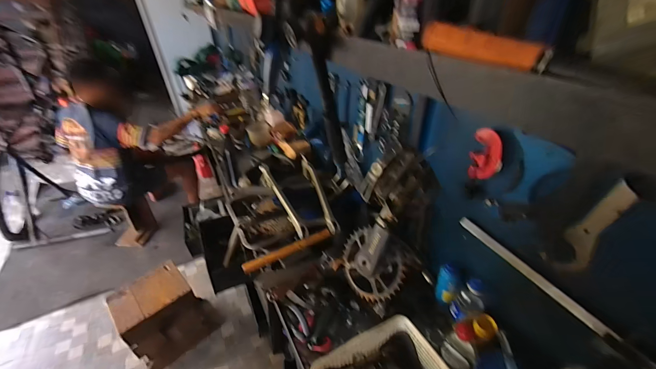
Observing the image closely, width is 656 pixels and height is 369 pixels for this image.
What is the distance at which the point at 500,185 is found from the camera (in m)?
0.532

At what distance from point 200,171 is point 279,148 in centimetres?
152.3

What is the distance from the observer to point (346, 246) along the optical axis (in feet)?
1.923

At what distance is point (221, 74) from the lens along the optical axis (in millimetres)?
2417

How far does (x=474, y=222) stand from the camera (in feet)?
2.010

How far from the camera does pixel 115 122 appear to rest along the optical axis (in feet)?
5.221

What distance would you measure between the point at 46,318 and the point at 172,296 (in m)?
0.946

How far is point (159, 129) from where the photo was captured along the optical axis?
162.0 cm

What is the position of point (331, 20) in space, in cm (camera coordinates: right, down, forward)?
(0.6, -30.1, 51.3)

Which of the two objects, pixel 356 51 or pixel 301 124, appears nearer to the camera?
pixel 356 51

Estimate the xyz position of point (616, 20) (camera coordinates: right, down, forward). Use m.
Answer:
(0.242, -0.138, 0.235)

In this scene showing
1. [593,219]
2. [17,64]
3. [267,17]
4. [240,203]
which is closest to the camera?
[593,219]

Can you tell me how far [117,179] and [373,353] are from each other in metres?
1.833

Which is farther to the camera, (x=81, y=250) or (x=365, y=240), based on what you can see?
(x=81, y=250)

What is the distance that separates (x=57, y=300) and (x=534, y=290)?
248.2 centimetres

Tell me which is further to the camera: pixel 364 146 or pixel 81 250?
pixel 81 250

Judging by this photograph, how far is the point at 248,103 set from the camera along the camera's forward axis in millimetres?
1791

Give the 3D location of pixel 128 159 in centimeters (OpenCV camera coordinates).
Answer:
(-122.7, -15.2, 171.8)

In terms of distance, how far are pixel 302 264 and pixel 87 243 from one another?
2.033 m

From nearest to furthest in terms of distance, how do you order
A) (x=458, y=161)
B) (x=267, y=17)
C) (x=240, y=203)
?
(x=458, y=161) → (x=267, y=17) → (x=240, y=203)

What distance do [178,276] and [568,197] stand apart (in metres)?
1.505

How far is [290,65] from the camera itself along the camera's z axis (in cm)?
125.4

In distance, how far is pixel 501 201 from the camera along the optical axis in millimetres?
535
